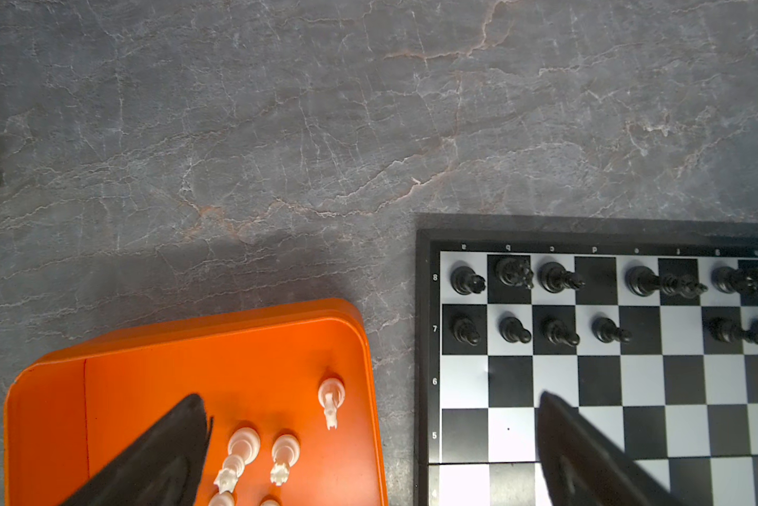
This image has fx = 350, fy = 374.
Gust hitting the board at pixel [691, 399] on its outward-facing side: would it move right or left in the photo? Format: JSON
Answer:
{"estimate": "left"}
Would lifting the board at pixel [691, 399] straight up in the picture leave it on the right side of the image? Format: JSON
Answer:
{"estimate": "yes"}
